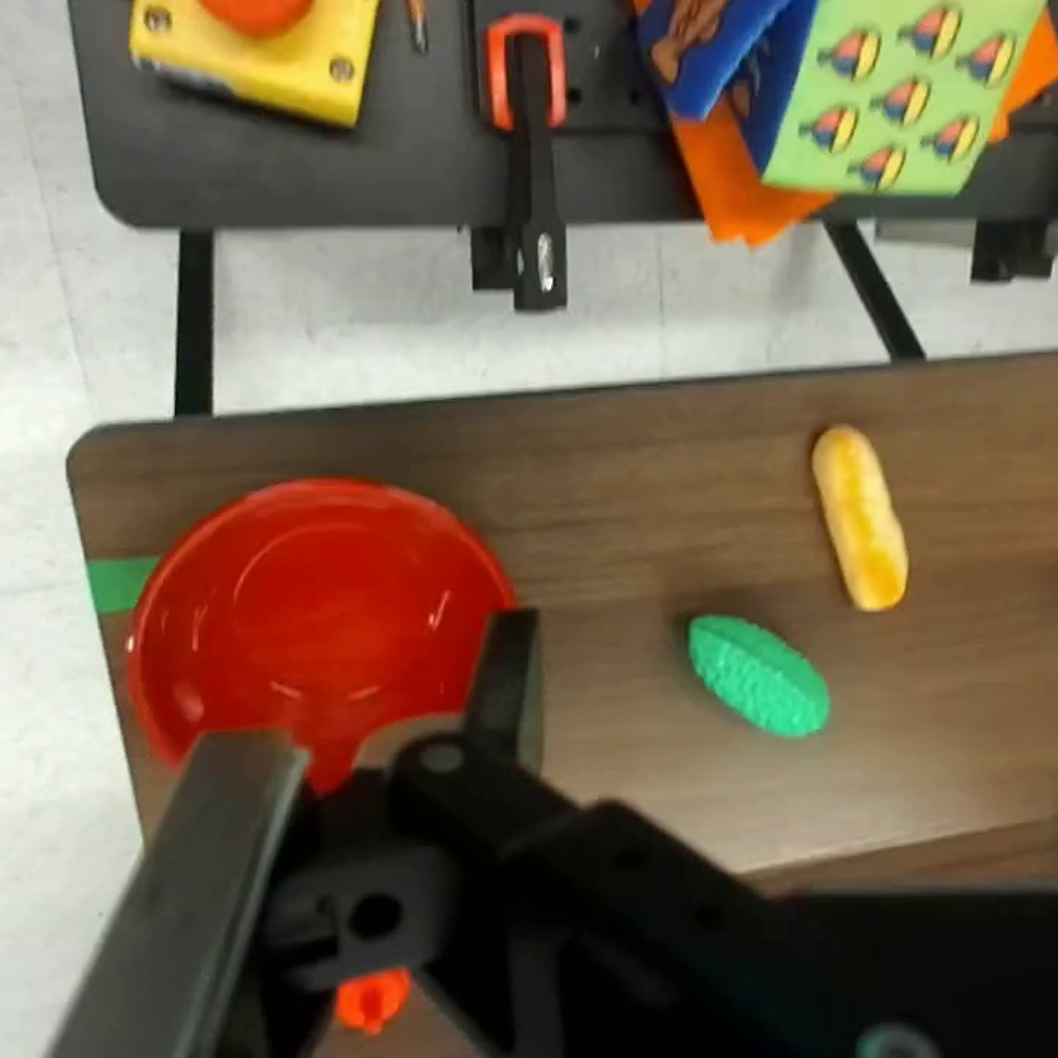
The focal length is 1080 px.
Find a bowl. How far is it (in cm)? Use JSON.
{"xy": [322, 601], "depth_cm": 49.0}
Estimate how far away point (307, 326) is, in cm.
109.5
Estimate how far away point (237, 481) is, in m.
0.463
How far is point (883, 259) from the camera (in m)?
1.217
